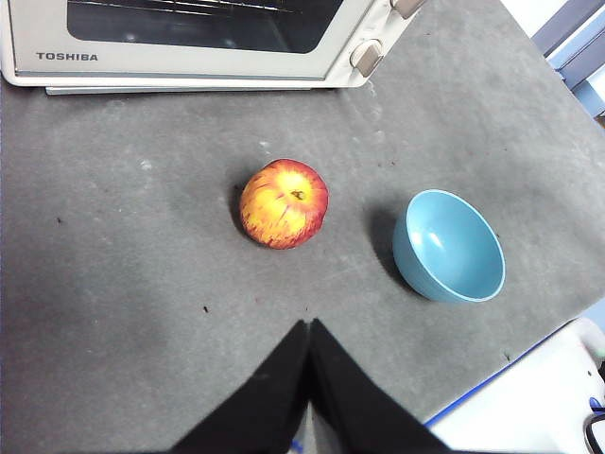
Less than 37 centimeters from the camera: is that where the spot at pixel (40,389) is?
Yes
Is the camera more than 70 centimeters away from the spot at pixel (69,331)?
No
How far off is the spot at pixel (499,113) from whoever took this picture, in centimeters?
Approximately 73.5 centimeters
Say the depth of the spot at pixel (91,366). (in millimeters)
Approximately 285 millimeters
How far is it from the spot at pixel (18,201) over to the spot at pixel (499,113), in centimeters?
Approximately 70.3 centimeters
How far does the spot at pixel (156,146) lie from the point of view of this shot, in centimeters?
Approximately 39.2 centimeters
